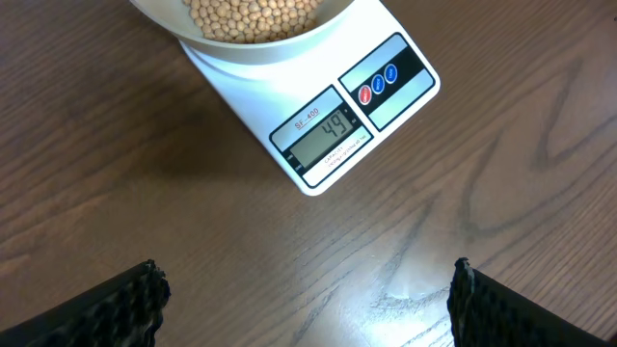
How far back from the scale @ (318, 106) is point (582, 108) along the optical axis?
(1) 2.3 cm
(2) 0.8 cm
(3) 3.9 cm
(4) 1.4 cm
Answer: (3)
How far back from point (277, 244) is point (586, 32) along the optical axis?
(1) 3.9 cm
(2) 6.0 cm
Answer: (1)
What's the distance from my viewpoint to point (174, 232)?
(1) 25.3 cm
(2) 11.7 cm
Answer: (1)
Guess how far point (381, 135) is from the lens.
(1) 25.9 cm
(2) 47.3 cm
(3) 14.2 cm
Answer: (1)
